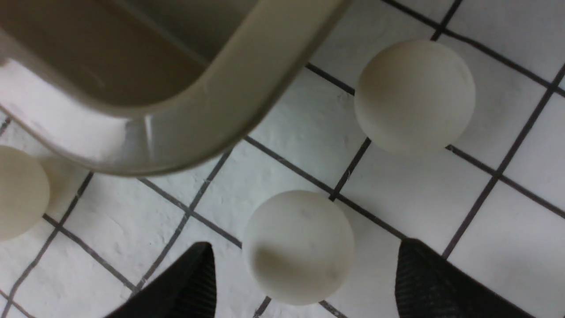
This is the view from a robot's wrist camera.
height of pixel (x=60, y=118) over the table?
Approximately 88 mm.
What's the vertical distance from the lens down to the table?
Approximately 163 mm.
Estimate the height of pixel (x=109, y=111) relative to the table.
Approximately 87 mm.
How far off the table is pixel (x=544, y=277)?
Approximately 0 mm.
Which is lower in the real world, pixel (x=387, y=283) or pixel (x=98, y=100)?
Pixel (x=387, y=283).
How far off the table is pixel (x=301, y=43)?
Approximately 87 mm.
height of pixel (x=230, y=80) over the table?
Approximately 87 mm.
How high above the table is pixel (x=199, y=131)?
Approximately 87 mm.
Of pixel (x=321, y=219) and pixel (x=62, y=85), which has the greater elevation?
Pixel (x=62, y=85).
